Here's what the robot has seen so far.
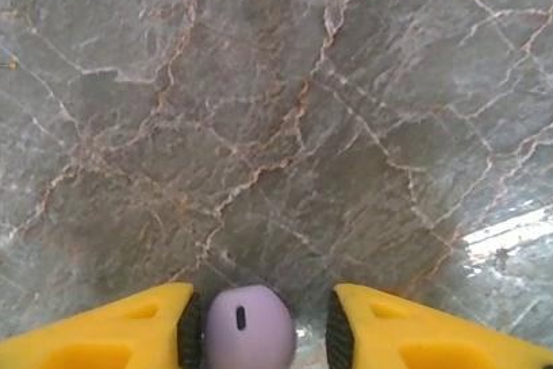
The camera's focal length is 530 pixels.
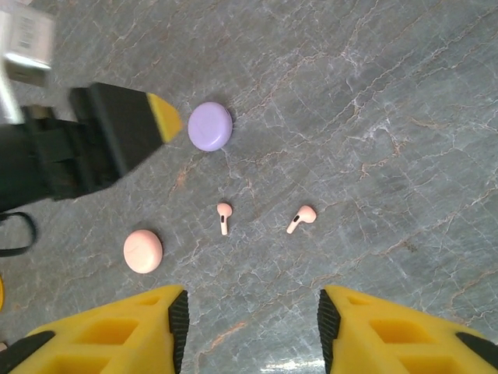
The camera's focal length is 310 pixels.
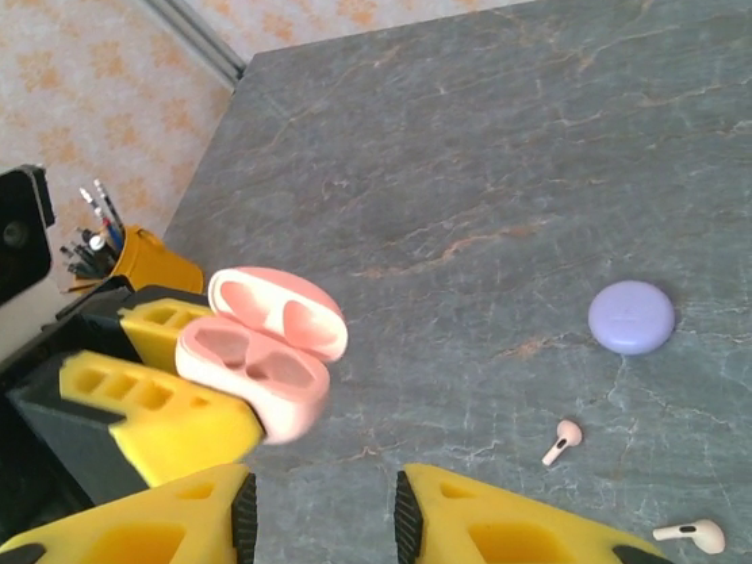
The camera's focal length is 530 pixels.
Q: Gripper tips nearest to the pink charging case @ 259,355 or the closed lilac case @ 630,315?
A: pink charging case
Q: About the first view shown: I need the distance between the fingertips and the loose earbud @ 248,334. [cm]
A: 1.0
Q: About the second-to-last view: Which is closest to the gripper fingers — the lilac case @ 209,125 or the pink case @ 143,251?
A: lilac case
